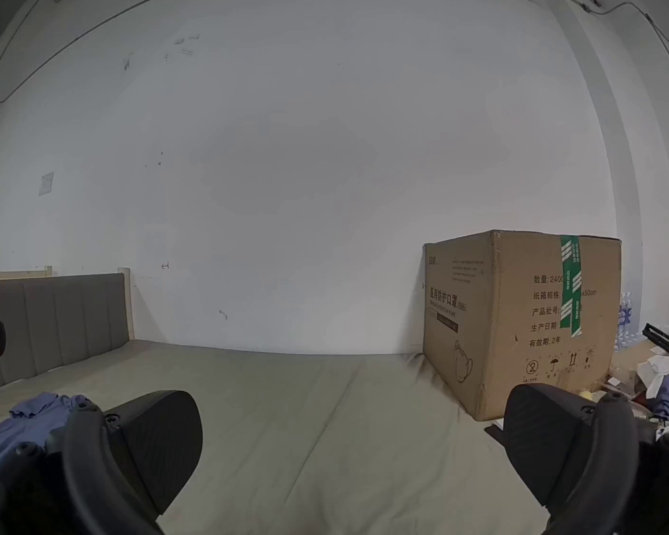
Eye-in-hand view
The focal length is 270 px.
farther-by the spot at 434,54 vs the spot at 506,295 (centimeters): 58.0
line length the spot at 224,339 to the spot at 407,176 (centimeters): 113.0
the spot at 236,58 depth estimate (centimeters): 116.4
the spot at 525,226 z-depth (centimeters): 112.1
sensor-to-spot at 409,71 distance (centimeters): 114.1
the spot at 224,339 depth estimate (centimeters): 119.0
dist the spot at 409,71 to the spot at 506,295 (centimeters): 124.1
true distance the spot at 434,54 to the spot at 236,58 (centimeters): 110.9
